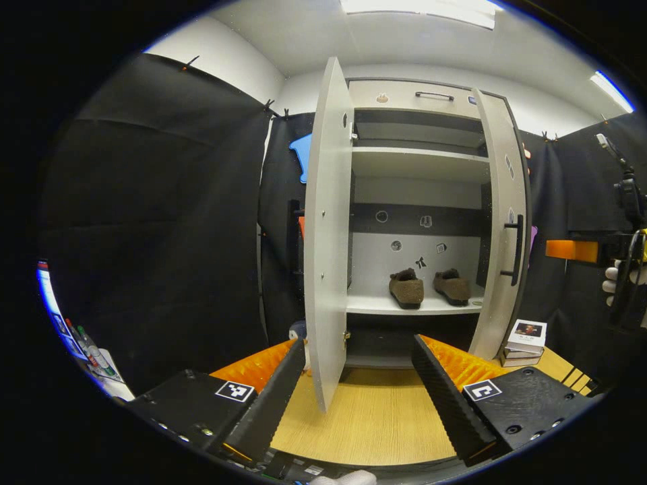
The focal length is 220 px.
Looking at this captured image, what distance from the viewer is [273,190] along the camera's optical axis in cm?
122.8

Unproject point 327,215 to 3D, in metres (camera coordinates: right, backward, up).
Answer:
(0.005, -0.350, 0.051)

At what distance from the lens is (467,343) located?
576 mm

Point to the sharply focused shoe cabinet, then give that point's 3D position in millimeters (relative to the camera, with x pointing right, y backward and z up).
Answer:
[417, 202], at (356, -755, 178)

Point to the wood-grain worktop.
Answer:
(373,417)

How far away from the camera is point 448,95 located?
1.389ft

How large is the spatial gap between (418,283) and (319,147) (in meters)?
0.473

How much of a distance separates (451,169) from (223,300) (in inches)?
46.73

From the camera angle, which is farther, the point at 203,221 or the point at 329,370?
the point at 203,221

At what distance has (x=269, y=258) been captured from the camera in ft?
4.182

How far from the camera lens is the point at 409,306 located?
0.551 m

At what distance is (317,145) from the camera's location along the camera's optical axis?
0.942 feet

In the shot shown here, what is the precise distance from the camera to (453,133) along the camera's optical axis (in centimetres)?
56.2

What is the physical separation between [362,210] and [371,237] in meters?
0.122

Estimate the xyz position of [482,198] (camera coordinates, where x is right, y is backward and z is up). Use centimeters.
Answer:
(63.0, -68.0, 21.0)

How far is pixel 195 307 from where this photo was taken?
83.1 centimetres

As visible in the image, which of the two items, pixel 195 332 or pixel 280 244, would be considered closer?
pixel 195 332

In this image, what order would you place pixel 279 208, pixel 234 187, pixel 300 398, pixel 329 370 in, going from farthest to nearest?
pixel 279 208
pixel 234 187
pixel 300 398
pixel 329 370

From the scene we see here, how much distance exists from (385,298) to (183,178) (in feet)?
3.118
